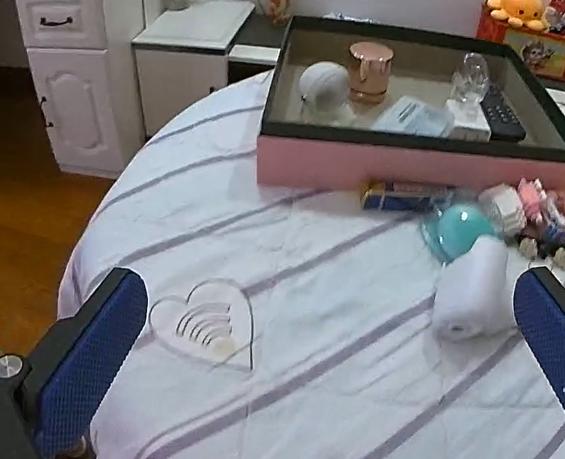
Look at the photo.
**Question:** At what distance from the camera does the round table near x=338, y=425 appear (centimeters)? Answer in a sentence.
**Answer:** The distance from the camera to the round table near x=338, y=425 is 22.3cm.

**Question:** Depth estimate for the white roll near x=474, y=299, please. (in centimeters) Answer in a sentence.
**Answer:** In this image, the depth of the white roll near x=474, y=299 is roughly 23.6cm.

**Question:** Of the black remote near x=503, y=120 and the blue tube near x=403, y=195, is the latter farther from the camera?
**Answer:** no

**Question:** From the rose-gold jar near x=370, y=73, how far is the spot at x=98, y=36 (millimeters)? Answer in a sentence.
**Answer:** The 3D distance between the rose-gold jar near x=370, y=73 and the spot at x=98, y=36 comes to 907mm.

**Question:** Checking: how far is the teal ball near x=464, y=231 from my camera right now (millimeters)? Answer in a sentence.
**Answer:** Relative to the camera, the teal ball near x=464, y=231 sits at a depth of 295mm.

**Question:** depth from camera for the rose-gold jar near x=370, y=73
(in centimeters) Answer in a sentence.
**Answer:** The camera is separated from the rose-gold jar near x=370, y=73 by 41.6cm.

